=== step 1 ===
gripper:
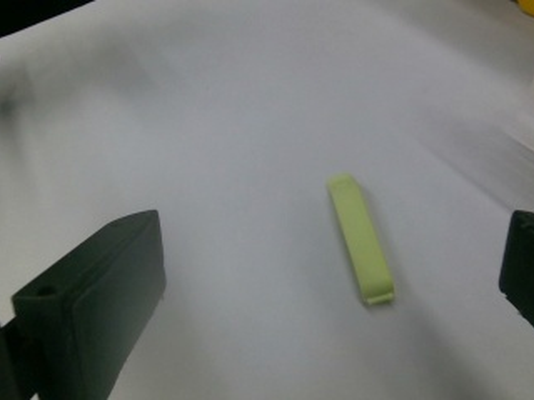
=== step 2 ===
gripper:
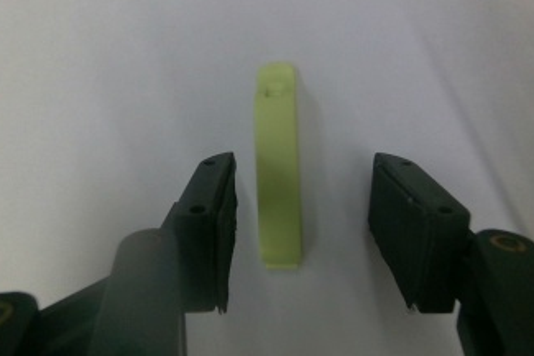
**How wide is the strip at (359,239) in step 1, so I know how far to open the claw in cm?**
1.5

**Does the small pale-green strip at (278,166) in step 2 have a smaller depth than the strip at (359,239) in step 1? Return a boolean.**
true

